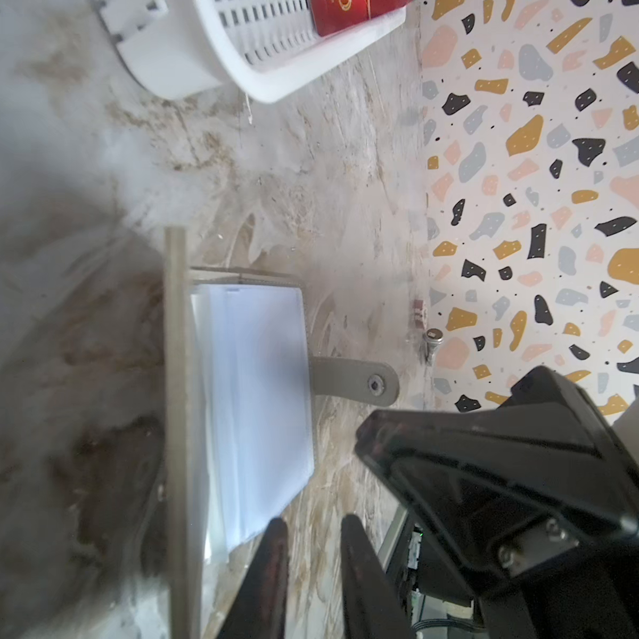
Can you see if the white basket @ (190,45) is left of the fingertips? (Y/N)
Y.
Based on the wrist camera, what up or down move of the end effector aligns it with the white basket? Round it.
Up 11 centimeters.
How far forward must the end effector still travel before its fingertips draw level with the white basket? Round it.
About 5 centimeters.
